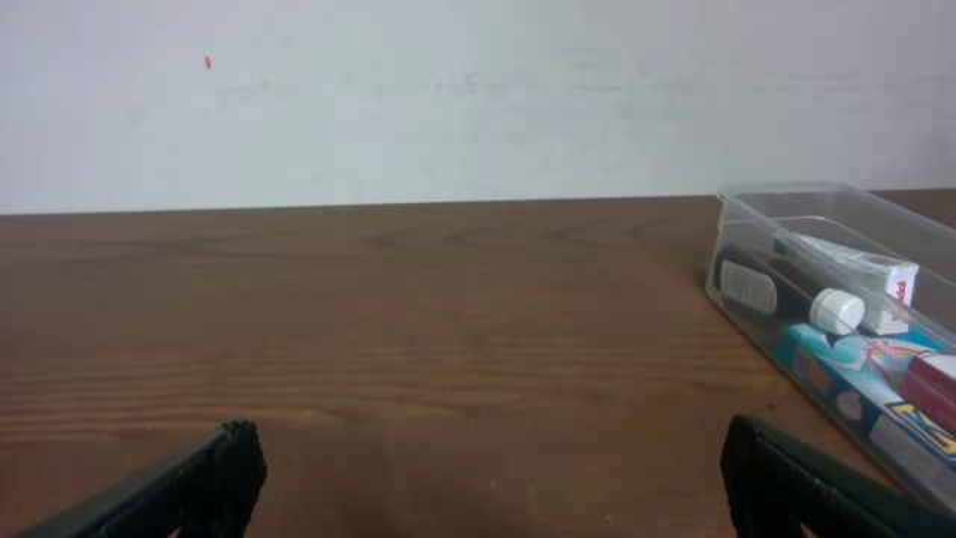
Operator: my fingertips and the container near (877, 375): how far apart?
[A] 58cm [B] 33cm
Robot: [B]
